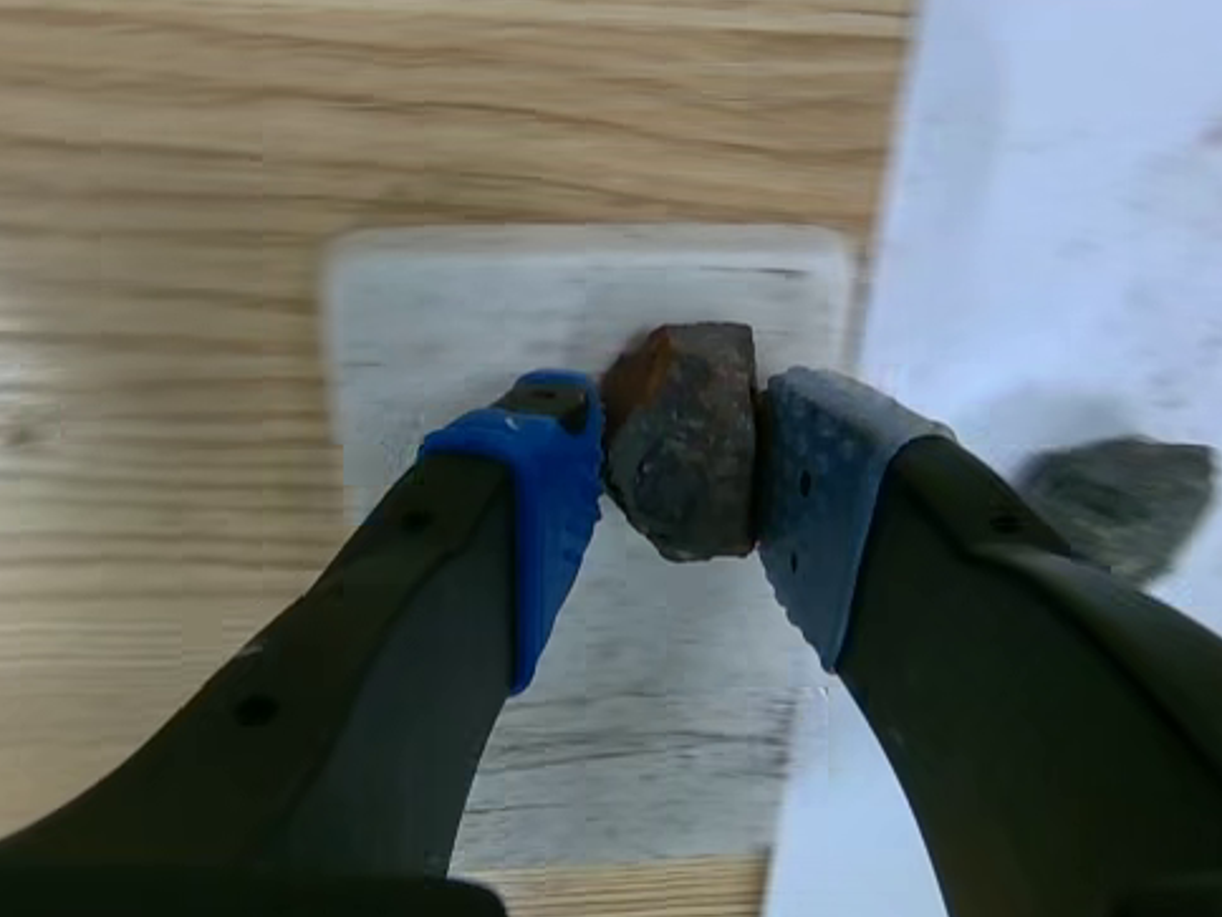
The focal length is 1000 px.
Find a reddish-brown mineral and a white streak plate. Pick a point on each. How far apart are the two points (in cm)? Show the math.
Reddish-brown mineral: pixel (688, 443), depth ≈ 13.0 cm
White streak plate: pixel (650, 670), depth ≈ 13.6 cm
Gap in the image plane ≈ 3.2 cm
Depth gap = 13.6 − 13.0 = 0.6 cm
Distance = √(gap in the image plane² + depth gap²) = √(3.2² + 0.6²) = 3.3 cm
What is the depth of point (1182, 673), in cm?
7.6
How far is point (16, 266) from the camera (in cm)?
11.5
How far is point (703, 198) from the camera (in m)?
0.118
